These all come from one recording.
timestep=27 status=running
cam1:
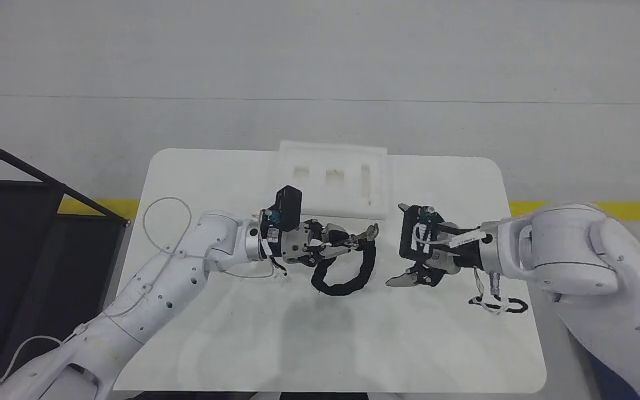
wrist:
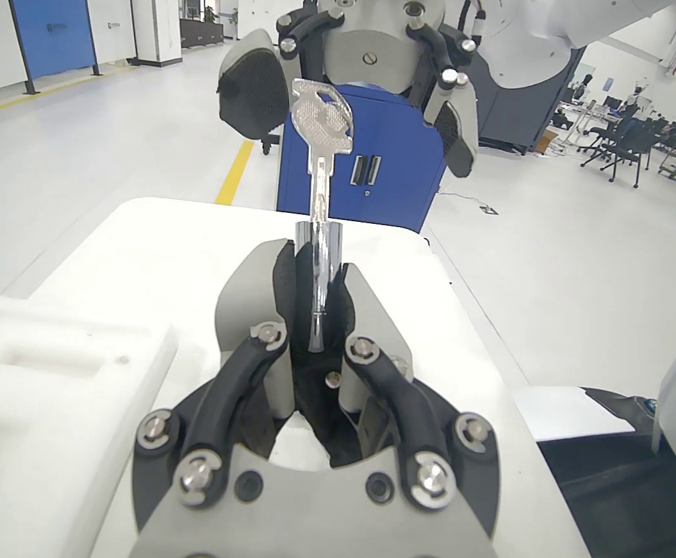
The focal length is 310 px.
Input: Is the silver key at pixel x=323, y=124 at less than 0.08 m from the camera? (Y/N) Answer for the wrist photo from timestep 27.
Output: N
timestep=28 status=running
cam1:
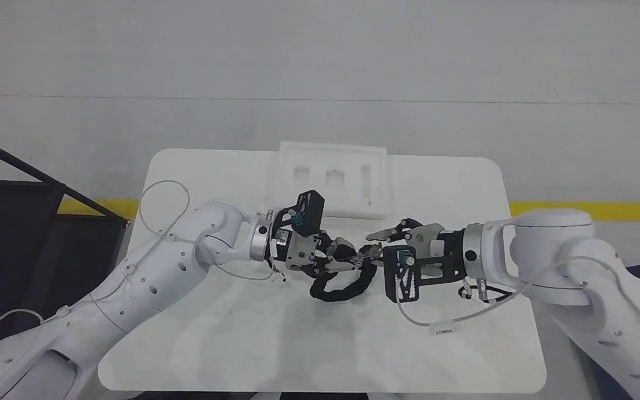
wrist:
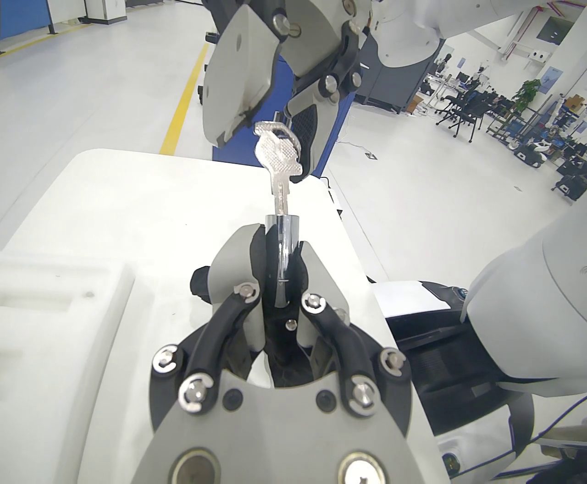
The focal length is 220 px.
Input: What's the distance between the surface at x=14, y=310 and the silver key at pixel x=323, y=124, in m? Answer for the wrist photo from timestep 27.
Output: about 0.39 m
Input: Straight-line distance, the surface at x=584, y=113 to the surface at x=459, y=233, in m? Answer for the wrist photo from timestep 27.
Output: about 5.44 m
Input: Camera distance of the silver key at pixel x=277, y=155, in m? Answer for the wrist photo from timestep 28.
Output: about 0.12 m
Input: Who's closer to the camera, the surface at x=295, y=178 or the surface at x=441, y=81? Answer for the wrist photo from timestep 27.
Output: the surface at x=441, y=81
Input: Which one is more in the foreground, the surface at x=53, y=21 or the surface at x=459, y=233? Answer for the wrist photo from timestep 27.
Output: the surface at x=459, y=233
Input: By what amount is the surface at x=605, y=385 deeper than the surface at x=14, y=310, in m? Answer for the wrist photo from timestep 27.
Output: about 1.07 m
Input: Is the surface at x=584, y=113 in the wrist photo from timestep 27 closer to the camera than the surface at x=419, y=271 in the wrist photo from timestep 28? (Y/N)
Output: N
